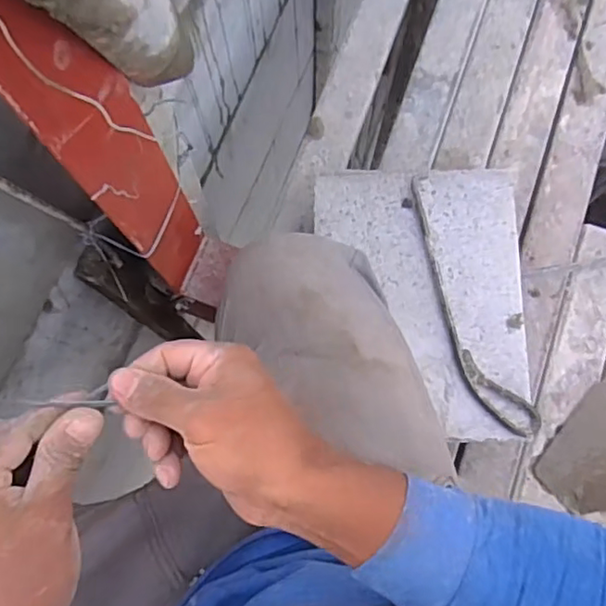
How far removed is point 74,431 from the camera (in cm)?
33.4

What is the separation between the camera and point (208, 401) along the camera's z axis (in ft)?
1.063

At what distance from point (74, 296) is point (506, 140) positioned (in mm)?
684

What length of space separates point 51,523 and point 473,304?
1.901 feet

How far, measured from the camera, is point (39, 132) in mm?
457

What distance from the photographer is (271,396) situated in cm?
33.9

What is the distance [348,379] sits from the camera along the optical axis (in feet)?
1.764

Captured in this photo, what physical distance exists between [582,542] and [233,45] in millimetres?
944

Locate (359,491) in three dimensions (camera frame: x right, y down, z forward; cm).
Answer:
(3.1, 10.3, 32.9)

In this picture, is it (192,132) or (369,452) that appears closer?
(369,452)

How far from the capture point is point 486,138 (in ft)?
3.094

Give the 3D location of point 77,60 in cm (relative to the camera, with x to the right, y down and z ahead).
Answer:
(-17.6, -18.9, 47.0)

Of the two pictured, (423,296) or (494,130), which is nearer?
(423,296)

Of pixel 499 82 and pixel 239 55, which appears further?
pixel 239 55

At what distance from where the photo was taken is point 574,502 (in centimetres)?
81.8

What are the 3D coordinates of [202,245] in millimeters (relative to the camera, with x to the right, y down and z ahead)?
(-159, -91, 951)

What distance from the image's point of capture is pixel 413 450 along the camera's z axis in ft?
1.694

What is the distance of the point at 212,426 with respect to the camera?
0.321 metres

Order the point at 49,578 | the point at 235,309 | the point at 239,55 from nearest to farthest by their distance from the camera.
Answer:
1. the point at 49,578
2. the point at 235,309
3. the point at 239,55

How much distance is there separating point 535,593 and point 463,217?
0.541m

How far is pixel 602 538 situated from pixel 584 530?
0.035 feet

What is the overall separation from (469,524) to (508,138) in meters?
0.752

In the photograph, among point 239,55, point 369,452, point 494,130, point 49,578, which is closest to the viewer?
point 49,578
